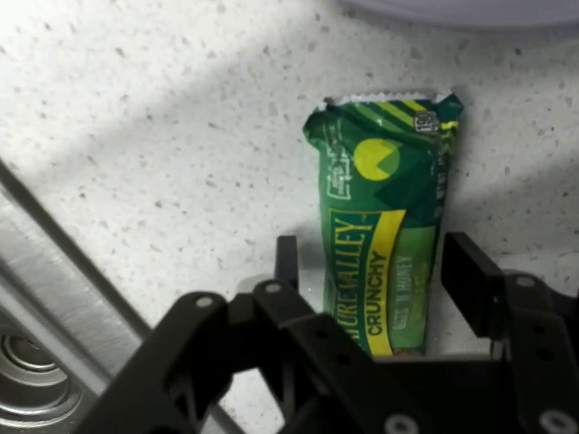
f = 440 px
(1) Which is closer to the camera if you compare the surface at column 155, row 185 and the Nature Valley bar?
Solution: The Nature Valley bar
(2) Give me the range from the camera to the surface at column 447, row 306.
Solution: 192 mm
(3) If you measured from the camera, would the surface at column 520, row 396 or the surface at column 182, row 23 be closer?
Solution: The surface at column 520, row 396
